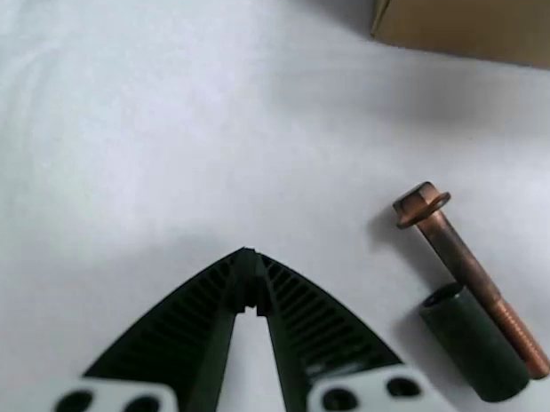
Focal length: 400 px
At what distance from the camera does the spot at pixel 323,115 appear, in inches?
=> 6.5 inches
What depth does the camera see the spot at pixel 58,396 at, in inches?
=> 2.8 inches
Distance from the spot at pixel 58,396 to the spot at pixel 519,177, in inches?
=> 6.6 inches
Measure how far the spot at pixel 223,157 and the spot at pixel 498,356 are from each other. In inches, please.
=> 4.6 inches
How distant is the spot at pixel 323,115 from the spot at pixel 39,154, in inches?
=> 4.4 inches
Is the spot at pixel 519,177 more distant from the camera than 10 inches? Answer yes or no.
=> no
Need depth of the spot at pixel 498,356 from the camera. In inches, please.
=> 5.1 inches
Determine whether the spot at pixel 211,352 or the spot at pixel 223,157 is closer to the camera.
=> the spot at pixel 211,352
